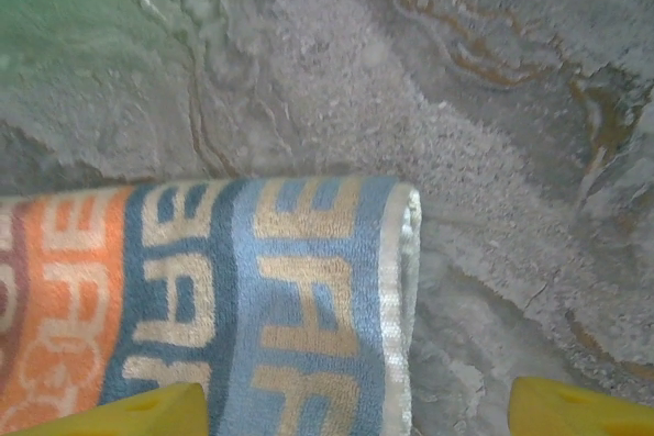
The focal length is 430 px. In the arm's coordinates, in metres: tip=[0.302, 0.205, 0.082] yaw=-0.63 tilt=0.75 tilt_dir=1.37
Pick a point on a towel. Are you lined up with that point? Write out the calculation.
Towel: at (265, 292)
Going straight down, the gripper lands at: (409, 381)
Offset right in the image ≈ -0.052 m
Offset up in the image ≈ 0.031 m
Image right, in the arm's axes = (cos(yaw), sin(yaw)) = (cos(-0.63), sin(-0.63)) = (0.808, -0.589)
Image up, in the arm's axes = (-sin(yaw), cos(yaw)) = (0.589, 0.808)
Move = offset right · image right + offset up · image up = -0.052 · (0.808, -0.589) + 0.031 · (0.589, 0.808) = (-0.024, 0.056) m
Goal = tip + move = (0.302, 0.205) + (-0.024, 0.056) = (0.278, 0.261) m
Length of the move = √((-0.024)² + 0.056²) = 0.061 m
Lined up (within 0.02 m)? 0.061 ≥ 0.02, so no
